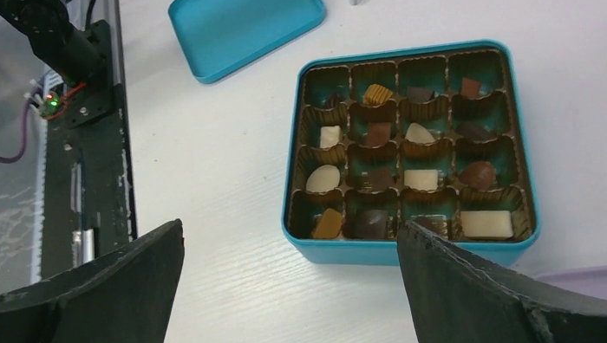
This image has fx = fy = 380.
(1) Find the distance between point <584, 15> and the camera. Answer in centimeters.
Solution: It's about 37.8 centimeters away.
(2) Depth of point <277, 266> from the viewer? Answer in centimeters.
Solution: I'd say 33.8 centimeters.
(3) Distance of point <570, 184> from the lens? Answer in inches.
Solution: It's roughly 12.1 inches from the lens.
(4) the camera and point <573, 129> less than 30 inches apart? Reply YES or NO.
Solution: YES
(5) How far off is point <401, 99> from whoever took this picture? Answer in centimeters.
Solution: 32.6 centimeters or so.
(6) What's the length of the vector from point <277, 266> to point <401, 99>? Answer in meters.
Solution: I get 0.184 meters.
